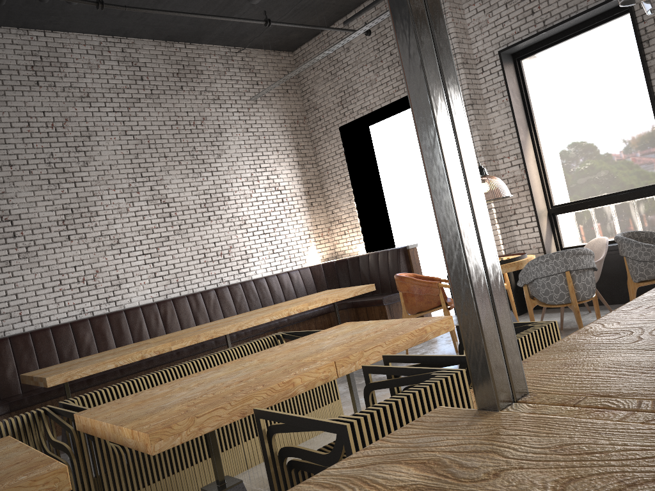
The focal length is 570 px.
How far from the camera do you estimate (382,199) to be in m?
10.1

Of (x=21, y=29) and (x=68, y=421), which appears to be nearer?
(x=68, y=421)

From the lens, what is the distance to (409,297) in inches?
240

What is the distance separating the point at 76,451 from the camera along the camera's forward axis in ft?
10.4

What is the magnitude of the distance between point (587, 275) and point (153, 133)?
20.4 ft

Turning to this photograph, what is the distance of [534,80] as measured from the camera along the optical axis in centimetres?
730

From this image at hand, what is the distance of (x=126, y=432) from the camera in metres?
2.43

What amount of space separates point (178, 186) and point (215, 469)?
6.09 metres

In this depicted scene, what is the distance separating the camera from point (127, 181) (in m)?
7.96

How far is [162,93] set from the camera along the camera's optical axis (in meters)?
8.54

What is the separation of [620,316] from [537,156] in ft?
21.5

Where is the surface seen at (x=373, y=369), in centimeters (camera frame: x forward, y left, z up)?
(275, -22, -66)

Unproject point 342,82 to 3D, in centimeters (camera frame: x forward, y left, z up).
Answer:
(948, -25, 253)

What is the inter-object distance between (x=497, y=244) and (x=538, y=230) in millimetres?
526

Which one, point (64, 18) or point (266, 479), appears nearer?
point (266, 479)

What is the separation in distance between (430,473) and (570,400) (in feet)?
0.86

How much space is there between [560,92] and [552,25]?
822 mm

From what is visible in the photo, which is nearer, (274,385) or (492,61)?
(274,385)

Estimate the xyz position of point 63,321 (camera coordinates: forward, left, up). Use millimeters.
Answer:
(7137, 3320, -1108)

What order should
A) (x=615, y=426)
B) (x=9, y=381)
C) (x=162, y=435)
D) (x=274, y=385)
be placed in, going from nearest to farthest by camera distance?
(x=615, y=426) → (x=162, y=435) → (x=274, y=385) → (x=9, y=381)

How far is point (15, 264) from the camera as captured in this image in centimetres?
689

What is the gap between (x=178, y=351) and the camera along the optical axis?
6.98 m

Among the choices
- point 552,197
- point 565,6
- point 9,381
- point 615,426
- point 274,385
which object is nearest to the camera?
point 615,426
